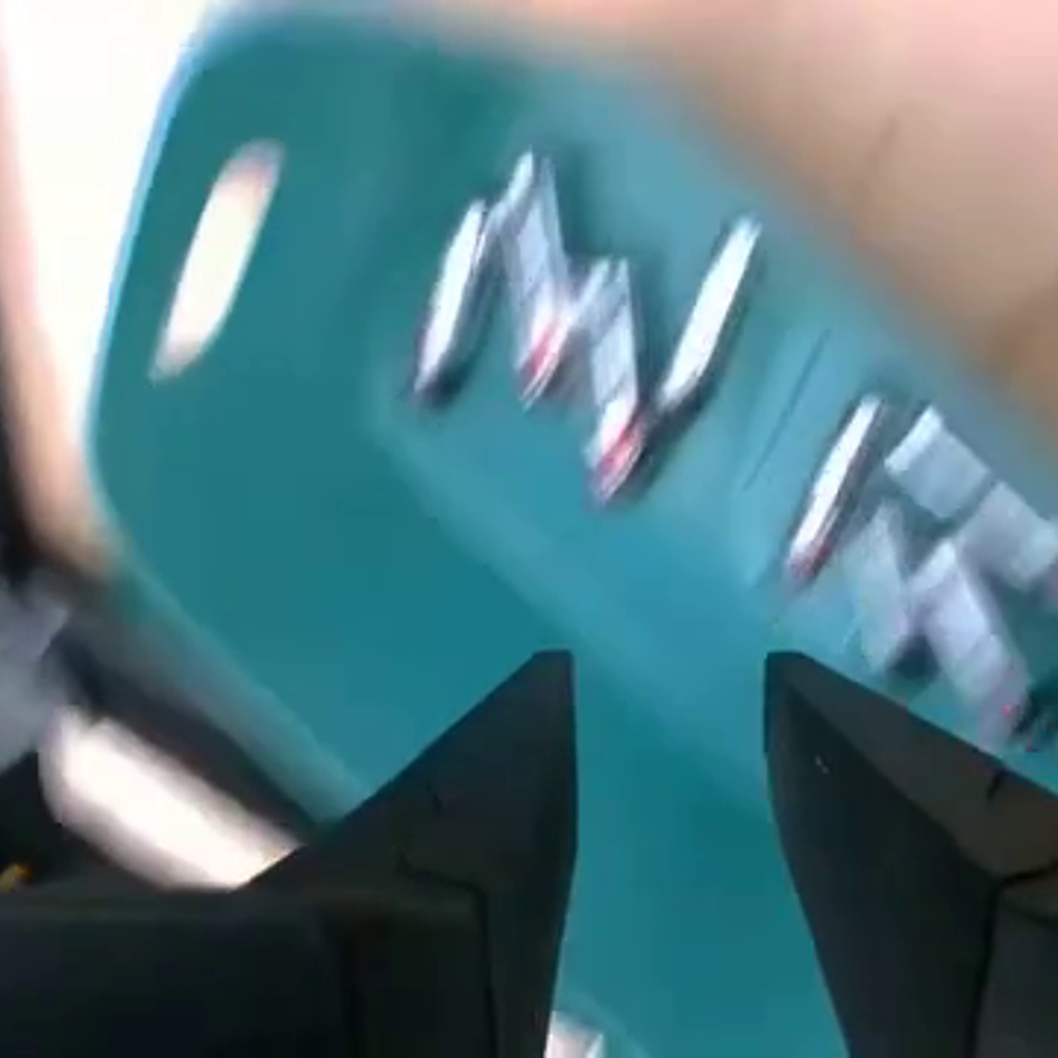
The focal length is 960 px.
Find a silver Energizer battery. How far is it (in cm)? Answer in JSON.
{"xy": [530, 201], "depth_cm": 19.9}
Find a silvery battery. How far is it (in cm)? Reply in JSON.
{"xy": [941, 474], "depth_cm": 19.0}
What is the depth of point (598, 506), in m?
0.233
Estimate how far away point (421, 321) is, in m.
0.222
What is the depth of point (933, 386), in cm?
18.3
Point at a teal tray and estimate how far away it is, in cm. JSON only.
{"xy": [374, 545], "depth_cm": 23.5}
